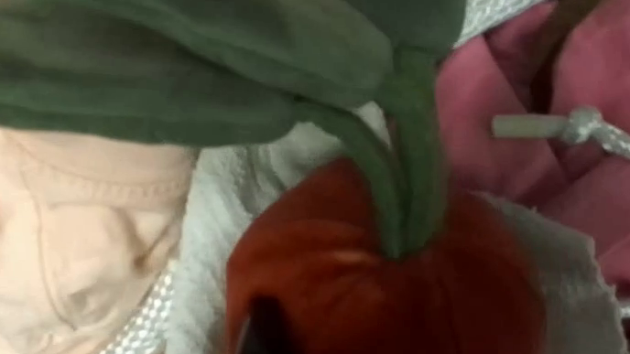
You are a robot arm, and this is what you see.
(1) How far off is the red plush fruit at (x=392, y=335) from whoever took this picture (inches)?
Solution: 5.5 inches
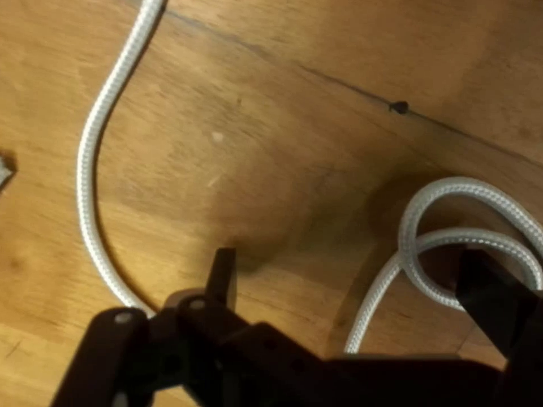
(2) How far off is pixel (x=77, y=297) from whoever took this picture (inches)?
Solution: 7.2 inches
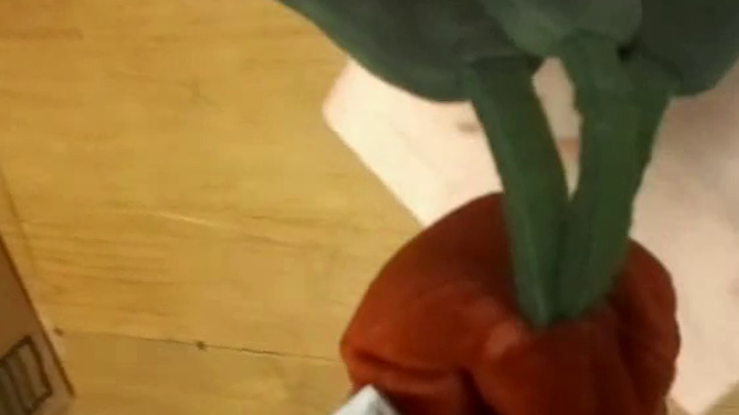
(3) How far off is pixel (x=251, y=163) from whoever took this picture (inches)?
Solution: 16.2 inches
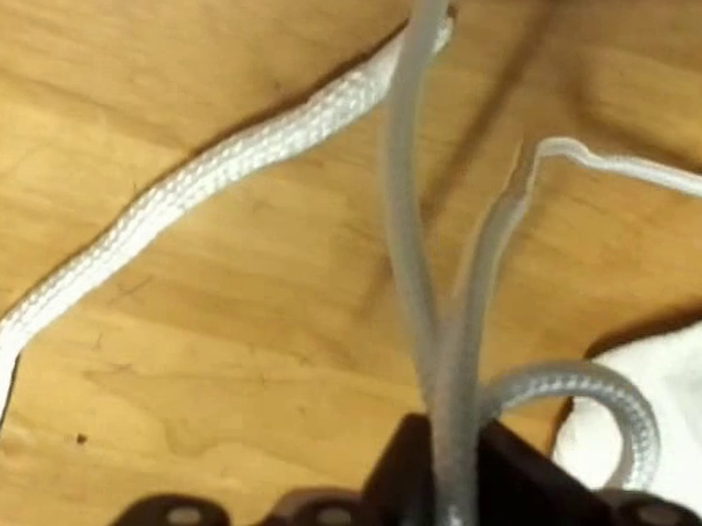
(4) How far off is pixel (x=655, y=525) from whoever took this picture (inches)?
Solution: 5.0 inches
